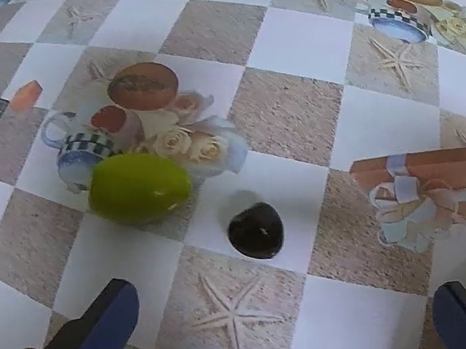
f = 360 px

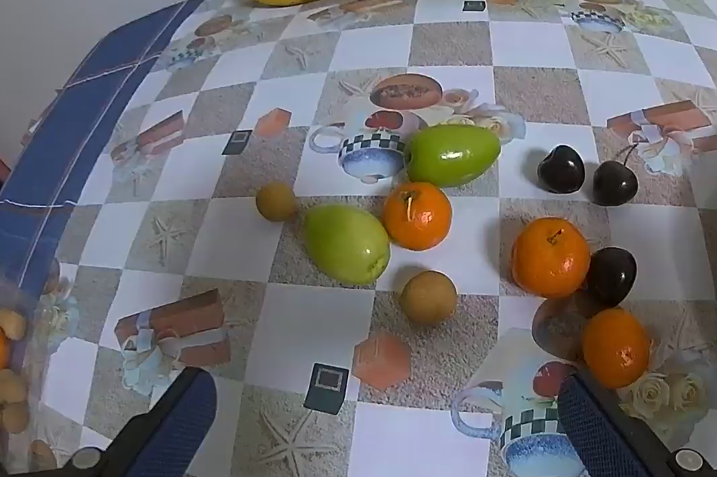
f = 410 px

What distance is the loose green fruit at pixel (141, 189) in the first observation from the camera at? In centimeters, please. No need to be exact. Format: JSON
{"answer_cm": 16}
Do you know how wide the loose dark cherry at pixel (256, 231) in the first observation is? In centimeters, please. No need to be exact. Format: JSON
{"answer_cm": 3}
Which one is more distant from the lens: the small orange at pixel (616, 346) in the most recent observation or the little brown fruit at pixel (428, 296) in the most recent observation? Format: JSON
{"answer": "little brown fruit"}
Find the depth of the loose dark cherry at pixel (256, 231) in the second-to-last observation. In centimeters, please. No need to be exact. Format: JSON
{"answer_cm": 16}
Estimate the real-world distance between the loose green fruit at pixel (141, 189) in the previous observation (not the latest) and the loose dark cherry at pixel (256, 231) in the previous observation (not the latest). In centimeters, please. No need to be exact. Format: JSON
{"answer_cm": 6}
